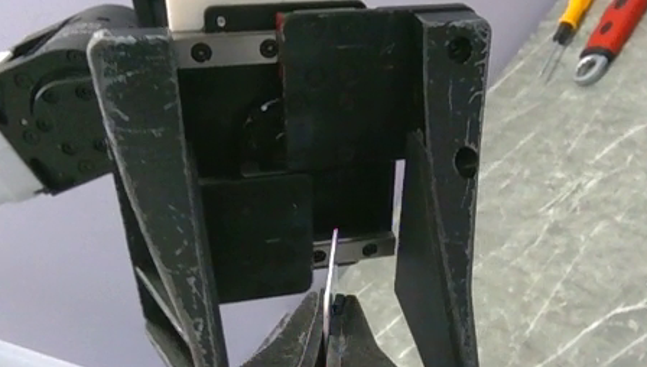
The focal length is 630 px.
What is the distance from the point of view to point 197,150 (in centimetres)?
18.5

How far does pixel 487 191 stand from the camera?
0.58 m

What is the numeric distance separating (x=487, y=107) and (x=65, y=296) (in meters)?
0.50

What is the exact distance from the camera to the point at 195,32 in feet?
0.60

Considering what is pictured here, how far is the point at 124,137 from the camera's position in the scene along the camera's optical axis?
0.17 meters

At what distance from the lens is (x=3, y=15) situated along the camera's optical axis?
0.60 m

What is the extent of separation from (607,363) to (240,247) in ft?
0.90

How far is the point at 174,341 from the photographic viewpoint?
0.20 m

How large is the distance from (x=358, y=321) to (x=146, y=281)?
95mm

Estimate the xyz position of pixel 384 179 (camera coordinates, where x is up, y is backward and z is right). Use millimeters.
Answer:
(1, -213, 21)

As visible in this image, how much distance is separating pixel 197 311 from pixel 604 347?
30.5 centimetres

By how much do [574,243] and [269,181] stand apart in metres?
0.33

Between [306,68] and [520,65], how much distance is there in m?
0.54

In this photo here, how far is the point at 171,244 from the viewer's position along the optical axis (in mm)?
166

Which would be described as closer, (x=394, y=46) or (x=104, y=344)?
(x=394, y=46)

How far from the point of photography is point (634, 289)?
0.38m

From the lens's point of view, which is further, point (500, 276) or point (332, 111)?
point (500, 276)

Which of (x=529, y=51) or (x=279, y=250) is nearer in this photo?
(x=279, y=250)

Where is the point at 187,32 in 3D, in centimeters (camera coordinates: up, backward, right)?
(4.2, -18.2, -3.8)

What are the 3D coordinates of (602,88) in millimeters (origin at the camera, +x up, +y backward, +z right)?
(82, -535, 242)

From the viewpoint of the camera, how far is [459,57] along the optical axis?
18.2 centimetres

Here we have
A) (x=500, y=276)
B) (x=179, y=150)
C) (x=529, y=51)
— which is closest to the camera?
(x=179, y=150)

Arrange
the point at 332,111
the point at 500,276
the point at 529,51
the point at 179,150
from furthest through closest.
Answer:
the point at 529,51, the point at 500,276, the point at 332,111, the point at 179,150
